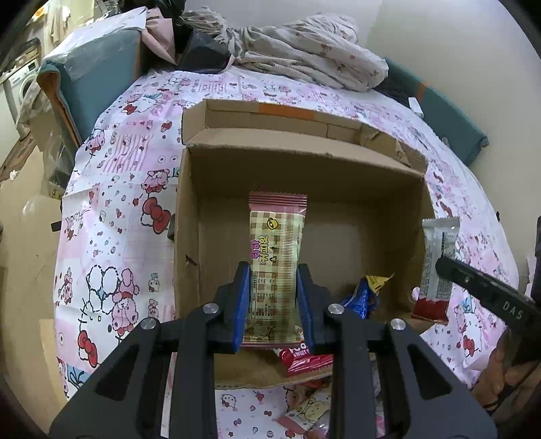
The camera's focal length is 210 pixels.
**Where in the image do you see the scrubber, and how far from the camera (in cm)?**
This photo doesn't show any scrubber.

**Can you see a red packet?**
yes

